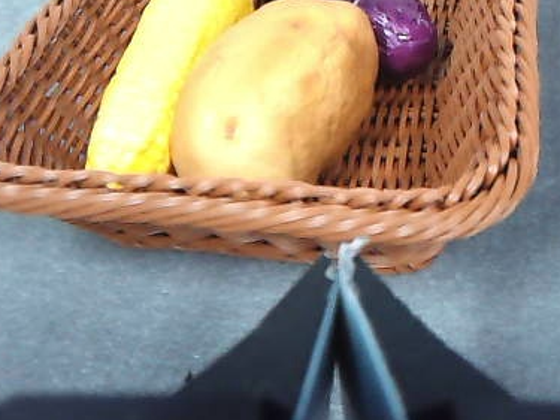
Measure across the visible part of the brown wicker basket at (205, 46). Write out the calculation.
True span ≈ 19.0 cm
Opposite edges: (14, 46), (535, 46)
Apparent span = 535 - 14 = 521 px
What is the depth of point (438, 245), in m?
0.214
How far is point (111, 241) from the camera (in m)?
0.259
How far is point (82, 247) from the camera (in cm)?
25.9
